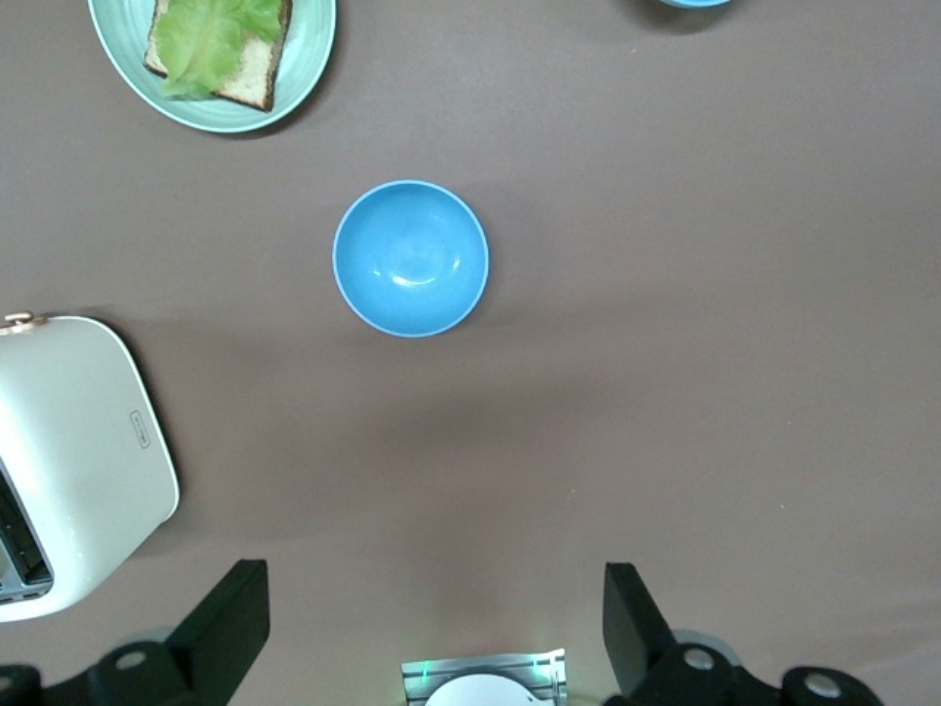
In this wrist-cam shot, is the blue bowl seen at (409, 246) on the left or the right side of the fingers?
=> left
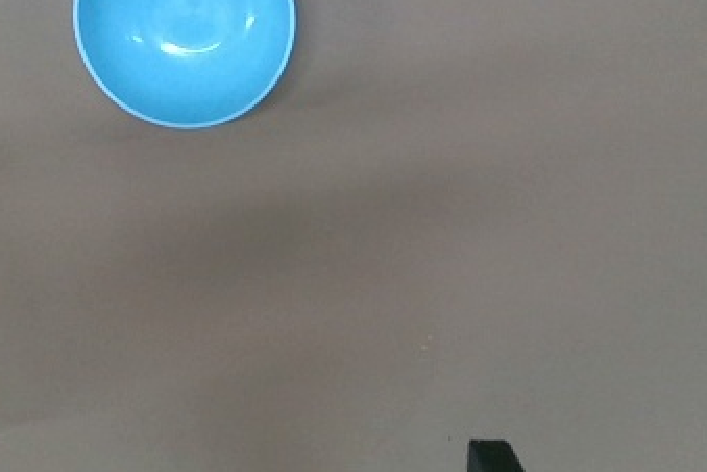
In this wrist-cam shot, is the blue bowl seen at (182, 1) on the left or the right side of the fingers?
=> left
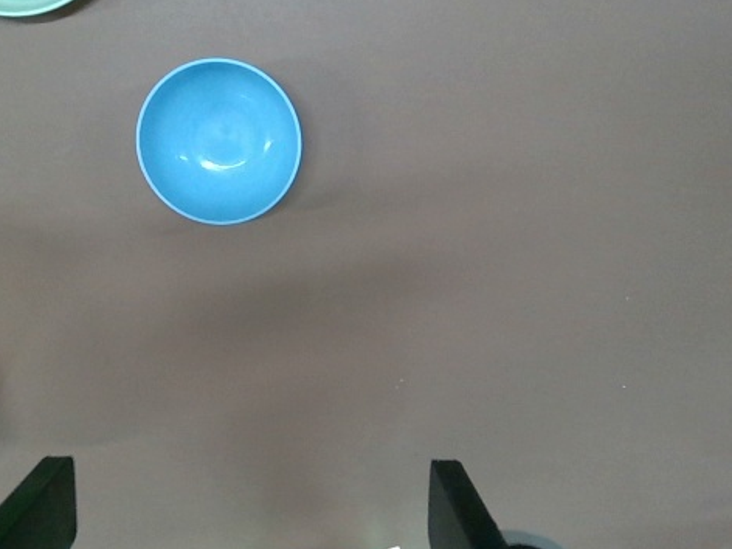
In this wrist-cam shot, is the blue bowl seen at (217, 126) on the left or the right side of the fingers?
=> left
